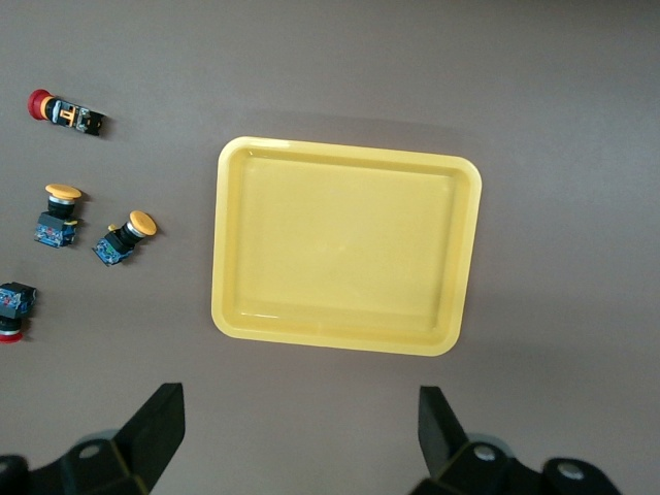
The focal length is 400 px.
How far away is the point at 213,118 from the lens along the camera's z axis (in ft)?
1.706

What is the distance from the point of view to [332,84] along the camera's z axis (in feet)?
1.675

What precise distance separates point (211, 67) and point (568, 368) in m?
0.641

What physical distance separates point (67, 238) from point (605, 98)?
73.3 cm

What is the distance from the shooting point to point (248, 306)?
561mm

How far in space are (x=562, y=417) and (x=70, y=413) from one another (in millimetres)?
729

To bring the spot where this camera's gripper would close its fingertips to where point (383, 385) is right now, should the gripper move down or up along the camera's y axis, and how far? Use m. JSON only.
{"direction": "down", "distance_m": 0.137}

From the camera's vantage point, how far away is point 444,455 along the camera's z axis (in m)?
0.116

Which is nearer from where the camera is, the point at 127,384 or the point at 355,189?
the point at 355,189

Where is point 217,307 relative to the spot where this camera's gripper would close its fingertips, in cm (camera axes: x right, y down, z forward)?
(-14.3, 1.9, 36.8)

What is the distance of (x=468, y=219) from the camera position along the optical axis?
51.1 centimetres

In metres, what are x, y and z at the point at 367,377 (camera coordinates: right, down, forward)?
(0.050, 0.186, 0.574)

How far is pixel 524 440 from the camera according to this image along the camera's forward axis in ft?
1.920

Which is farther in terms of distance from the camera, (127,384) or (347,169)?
(127,384)

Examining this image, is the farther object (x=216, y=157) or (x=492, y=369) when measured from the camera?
(x=492, y=369)

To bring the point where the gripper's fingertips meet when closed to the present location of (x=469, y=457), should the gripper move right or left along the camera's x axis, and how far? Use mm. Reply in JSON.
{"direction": "right", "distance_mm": 47}

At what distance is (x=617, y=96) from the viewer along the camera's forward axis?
0.507 m

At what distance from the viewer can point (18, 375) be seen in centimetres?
58.4

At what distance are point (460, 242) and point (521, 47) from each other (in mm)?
257

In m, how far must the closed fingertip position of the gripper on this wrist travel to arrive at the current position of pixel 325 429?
0.473

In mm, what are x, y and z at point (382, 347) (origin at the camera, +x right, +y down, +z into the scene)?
(67, 132, 539)

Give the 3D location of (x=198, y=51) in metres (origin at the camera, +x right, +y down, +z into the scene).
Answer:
(-0.172, -0.254, 0.507)

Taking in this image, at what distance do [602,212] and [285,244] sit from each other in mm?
429

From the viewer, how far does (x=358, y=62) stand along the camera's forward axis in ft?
1.660

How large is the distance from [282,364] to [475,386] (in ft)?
0.923
